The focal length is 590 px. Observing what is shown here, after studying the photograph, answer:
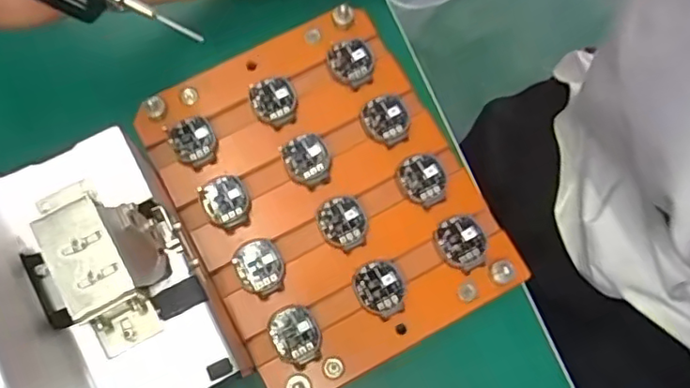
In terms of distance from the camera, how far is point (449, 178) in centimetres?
32.6

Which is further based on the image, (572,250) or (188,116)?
(572,250)

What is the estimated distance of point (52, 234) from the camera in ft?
0.725

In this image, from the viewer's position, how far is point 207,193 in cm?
31.2

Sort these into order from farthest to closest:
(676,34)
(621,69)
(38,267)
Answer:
(621,69), (676,34), (38,267)

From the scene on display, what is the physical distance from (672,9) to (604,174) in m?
0.201

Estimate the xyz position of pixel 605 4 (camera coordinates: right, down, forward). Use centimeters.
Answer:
(51.5, -37.5, 119.1)

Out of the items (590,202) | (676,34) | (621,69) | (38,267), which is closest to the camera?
(38,267)

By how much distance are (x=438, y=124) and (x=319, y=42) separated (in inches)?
3.27

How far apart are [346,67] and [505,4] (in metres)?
0.948

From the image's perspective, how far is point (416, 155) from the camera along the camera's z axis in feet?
1.065

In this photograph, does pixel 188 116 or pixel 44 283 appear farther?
pixel 188 116

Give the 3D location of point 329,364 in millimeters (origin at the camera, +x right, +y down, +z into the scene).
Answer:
(-8, 86, 296)

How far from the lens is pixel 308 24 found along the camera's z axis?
13.47 inches

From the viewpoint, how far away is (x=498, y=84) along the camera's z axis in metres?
1.239

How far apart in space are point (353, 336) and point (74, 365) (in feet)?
0.434

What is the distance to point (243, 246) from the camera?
308mm

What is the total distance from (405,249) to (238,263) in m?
0.088

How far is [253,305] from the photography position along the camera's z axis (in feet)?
0.990

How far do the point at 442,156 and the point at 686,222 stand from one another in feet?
0.468

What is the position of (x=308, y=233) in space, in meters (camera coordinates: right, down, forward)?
(-0.020, 0.021, 0.314)

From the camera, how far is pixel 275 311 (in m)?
0.301
